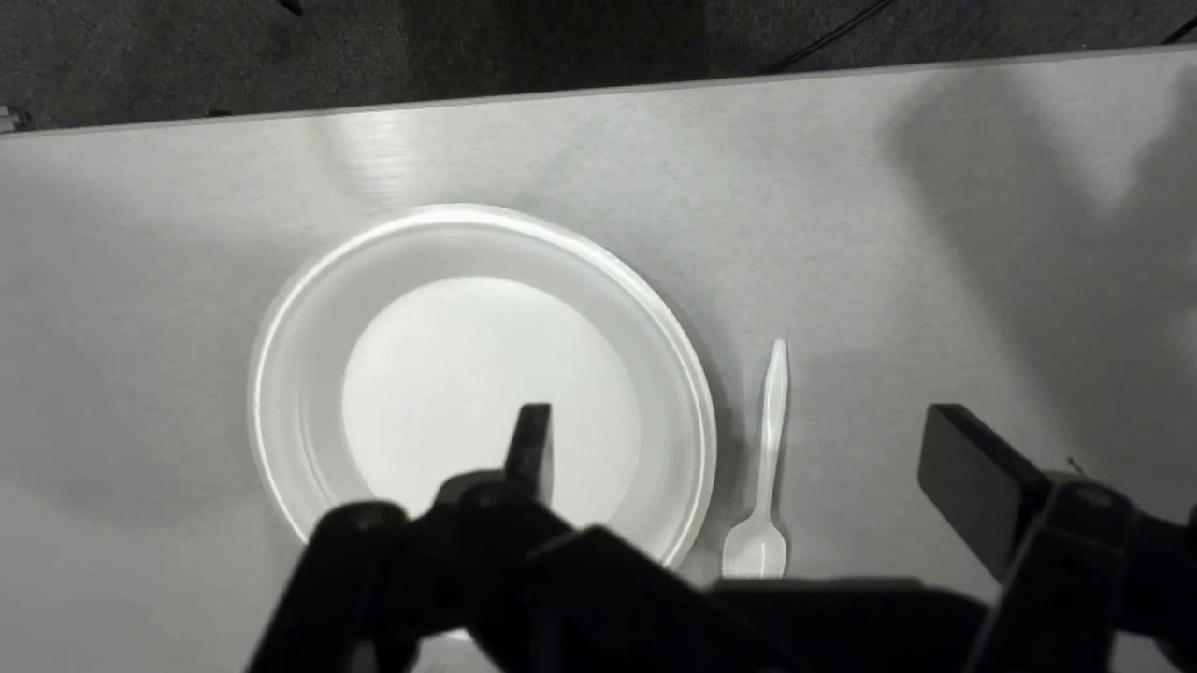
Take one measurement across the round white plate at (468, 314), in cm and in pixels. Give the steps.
True span ≈ 21.7 cm
Edges: (253, 362), (709, 395)
Apparent span = sqrt((709 - 253)^2 + (395 - 362)^2) = 457 px
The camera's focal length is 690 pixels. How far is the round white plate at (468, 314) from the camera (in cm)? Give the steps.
Depth = focal length * true span / apparent span = 690 * 21.7 / 457 = 32.8 cm
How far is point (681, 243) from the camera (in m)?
0.308
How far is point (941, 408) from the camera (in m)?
0.153
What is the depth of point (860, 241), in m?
0.299
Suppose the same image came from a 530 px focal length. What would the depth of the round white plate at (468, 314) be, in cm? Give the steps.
Depth = focal length * true span / apparent span = 530 * 21.7 / 457 = 25.2 cm
